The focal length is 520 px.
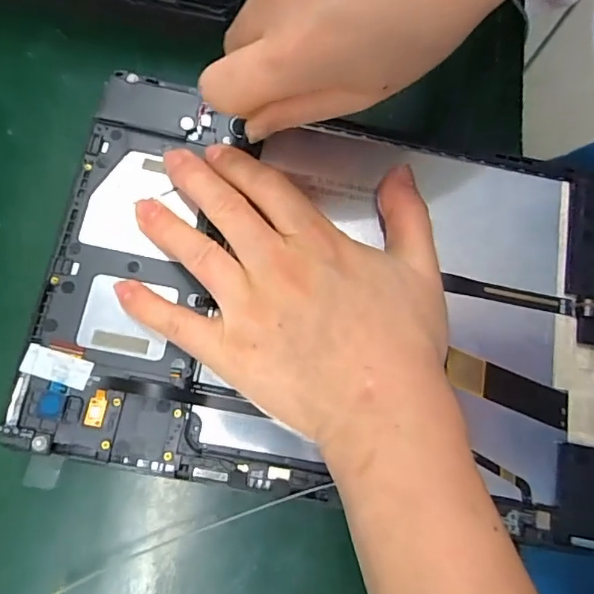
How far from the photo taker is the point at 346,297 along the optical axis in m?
0.177

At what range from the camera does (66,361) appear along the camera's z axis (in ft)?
0.602

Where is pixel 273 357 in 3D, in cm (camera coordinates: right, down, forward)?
(-0.8, 2.0, 17.4)

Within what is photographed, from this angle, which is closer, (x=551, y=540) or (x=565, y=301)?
(x=551, y=540)

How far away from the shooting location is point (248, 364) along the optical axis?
0.176m

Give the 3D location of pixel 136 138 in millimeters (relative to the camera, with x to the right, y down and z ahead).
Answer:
(-64, -64, 208)

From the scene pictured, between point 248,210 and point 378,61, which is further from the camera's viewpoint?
point 248,210

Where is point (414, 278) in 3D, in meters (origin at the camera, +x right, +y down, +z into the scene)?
(0.041, -0.007, 0.186)

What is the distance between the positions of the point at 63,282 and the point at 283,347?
8.6 cm

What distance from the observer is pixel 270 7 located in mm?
153

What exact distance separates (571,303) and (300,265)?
11.3 centimetres

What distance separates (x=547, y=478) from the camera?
0.195 m

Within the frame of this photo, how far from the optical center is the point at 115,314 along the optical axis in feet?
0.623

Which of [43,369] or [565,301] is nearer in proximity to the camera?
[43,369]

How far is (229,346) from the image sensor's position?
177mm

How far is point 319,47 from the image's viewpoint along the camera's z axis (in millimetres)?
155

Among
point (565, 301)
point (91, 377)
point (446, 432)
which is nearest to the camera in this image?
point (446, 432)

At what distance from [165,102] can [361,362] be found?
131 millimetres

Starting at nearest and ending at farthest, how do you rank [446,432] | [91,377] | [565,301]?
[446,432]
[91,377]
[565,301]

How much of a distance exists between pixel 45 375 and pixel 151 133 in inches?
3.98

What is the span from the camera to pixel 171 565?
0.195m

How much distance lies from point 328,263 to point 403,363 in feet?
0.138

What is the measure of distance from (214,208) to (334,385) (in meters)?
0.075
